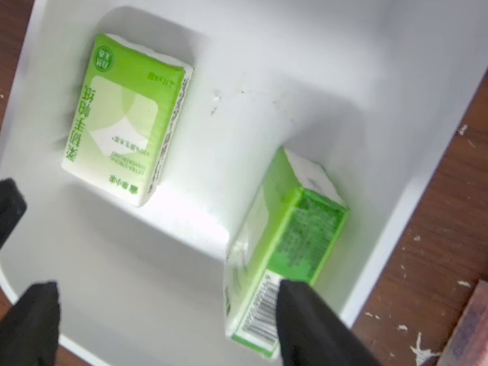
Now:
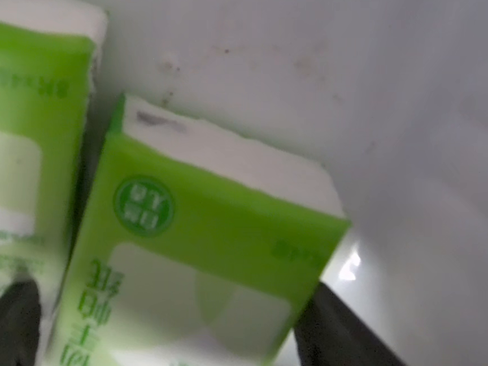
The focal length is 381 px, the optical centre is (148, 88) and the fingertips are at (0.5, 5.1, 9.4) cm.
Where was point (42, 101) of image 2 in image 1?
[162, 87]
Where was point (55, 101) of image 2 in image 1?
[166, 88]
